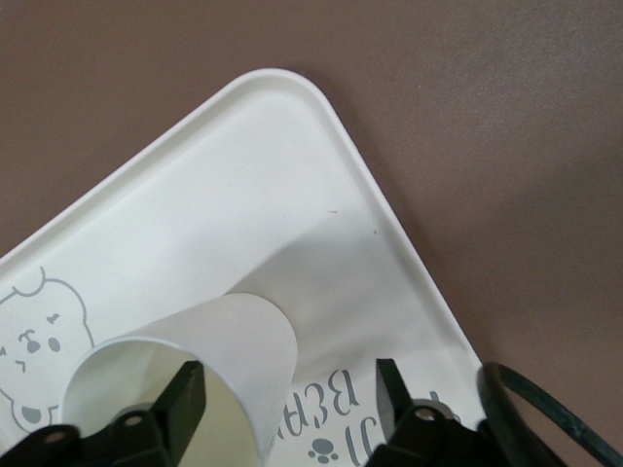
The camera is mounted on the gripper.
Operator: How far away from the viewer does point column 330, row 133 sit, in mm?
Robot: 176 mm
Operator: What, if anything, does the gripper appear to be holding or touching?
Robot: The gripper appears to have one finger inside the open end of a white cup, with the cup's wall between its two fingers.
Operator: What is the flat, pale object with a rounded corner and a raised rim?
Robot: It is a white tray decorated with grey printed drawings and lettering.
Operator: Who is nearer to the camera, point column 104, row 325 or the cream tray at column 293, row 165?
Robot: the cream tray at column 293, row 165
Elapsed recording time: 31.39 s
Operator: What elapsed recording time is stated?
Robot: 31.39 s
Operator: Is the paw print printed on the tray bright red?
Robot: No, it is grey.
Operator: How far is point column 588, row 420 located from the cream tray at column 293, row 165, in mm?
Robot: 184 mm
